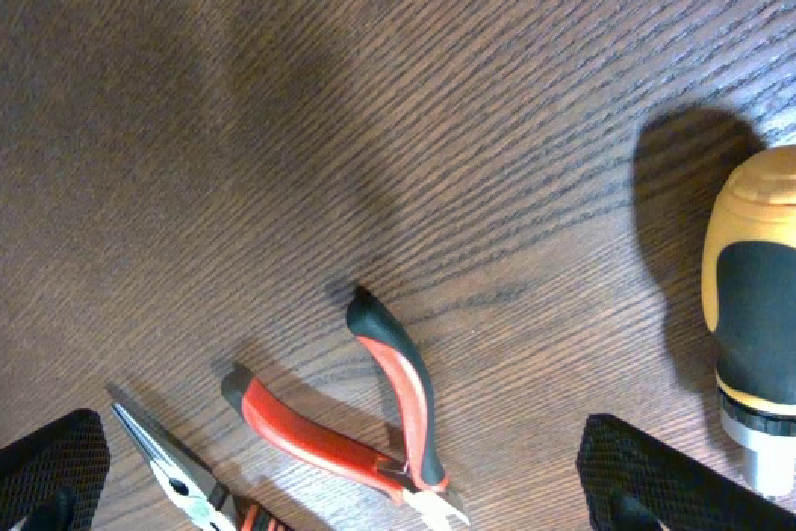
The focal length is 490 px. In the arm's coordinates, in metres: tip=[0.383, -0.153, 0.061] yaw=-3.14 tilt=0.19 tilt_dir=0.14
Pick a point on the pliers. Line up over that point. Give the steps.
Pliers: at (197, 492)
Where the gripper would land: (384, 272)
Error right in the image ≈ -0.073 m
Error up in the image ≈ -0.107 m
Image right, in the arm's axes = (cos(yaw), sin(yaw)) = (cos(-3.14), sin(-3.14)) = (-1.000, -0.002)
Image up, in the arm's axes = (-sin(yaw), cos(yaw)) = (0.002, -1.000)
Move = error right * image right + error up * image up = -0.073 * (-1.000, -0.002) + (-0.107) * (0.002, -1.000) = (0.073, 0.107) m
Target = tip + move = (0.383, -0.153) + (0.073, 0.107) = (0.456, -0.046) m
Distance to move = sqrt(0.073^2 + 0.107^2) = 0.130 m
Already lined up (within 0.02 m)? 0.130 >= 0.02, so no
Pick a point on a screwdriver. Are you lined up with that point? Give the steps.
Screwdriver: at (768, 230)
Where the gripper would land: (384, 272)
Error right in the image ≈ 0.084 m
Error up in the image ≈ 0.033 m
Image right, in the arm's axes = (cos(yaw), sin(yaw)) = (cos(-3.14), sin(-3.14)) = (-1.000, -0.002)
Image up, in the arm's axes = (-sin(yaw), cos(yaw)) = (0.002, -1.000)
Move = error right * image right + error up * image up = 0.084 * (-1.000, -0.002) + 0.033 * (0.002, -1.000) = (-0.084, -0.033) m
Target = tip + move = (0.383, -0.153) + (-0.084, -0.033) = (0.299, -0.186) m
Distance to move = sqrt((-0.084)^2 + (-0.033)^2) = 0.090 m
Lined up (within 0.02 m)? 0.090 >= 0.02, so no
